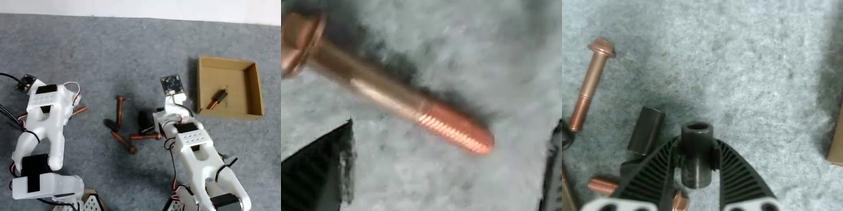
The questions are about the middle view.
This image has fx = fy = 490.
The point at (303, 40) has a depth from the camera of 127 millimeters.
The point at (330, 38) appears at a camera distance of 137 millimeters.
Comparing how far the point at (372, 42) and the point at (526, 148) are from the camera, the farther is the point at (526, 148).
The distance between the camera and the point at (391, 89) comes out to 143 millimeters.
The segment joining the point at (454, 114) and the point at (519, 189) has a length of 40 millimeters.
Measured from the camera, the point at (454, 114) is 154 millimeters away.
